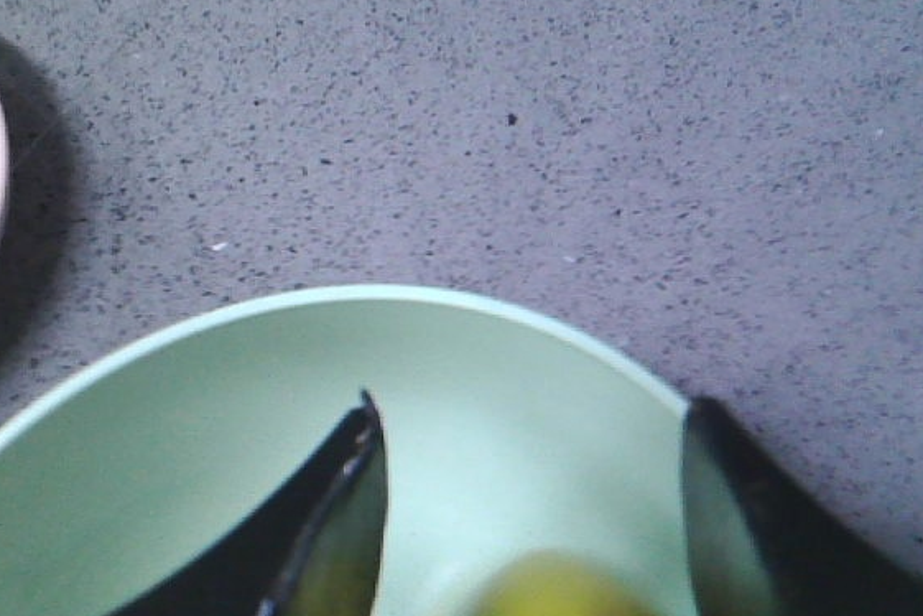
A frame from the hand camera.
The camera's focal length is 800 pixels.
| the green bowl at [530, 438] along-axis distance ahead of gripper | 8.0 cm. |
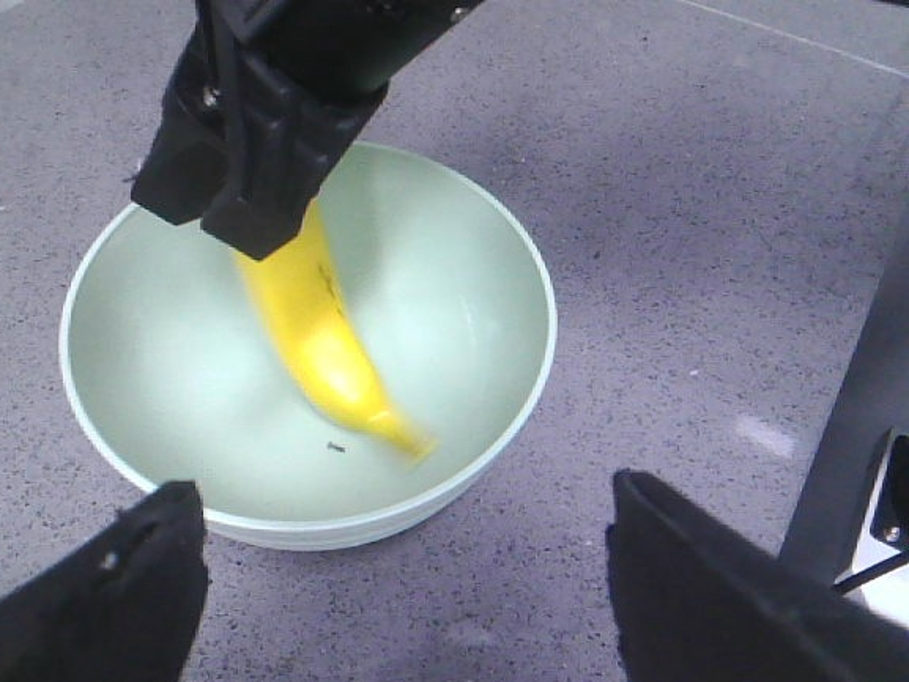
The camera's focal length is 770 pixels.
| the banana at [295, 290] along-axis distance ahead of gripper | 21.9 cm. |
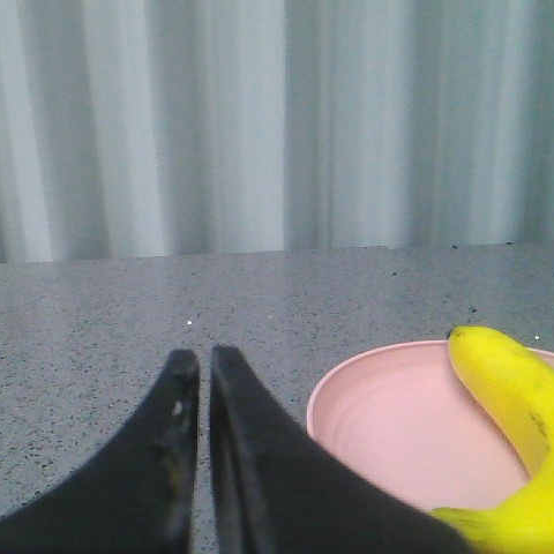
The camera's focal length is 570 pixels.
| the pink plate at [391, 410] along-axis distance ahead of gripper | 20.3 cm. |
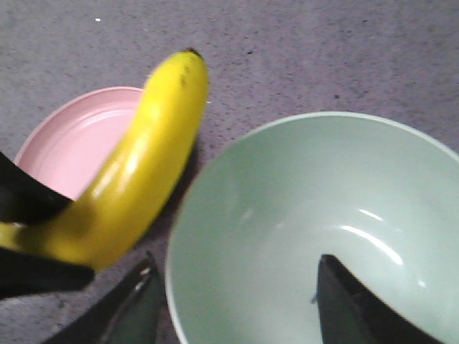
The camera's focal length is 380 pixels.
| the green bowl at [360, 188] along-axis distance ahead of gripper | 17.6 cm. |
